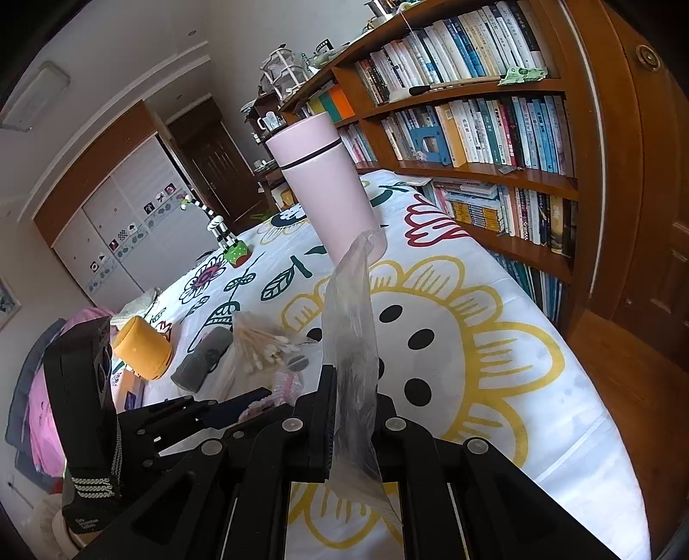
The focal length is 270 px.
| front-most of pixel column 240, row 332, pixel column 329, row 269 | pixel column 240, row 332 |
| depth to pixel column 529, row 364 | 13.1 centimetres |
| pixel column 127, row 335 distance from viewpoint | 26.5 centimetres |
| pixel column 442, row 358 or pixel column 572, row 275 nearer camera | pixel column 442, row 358 |
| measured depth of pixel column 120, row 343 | 25.9 centimetres |
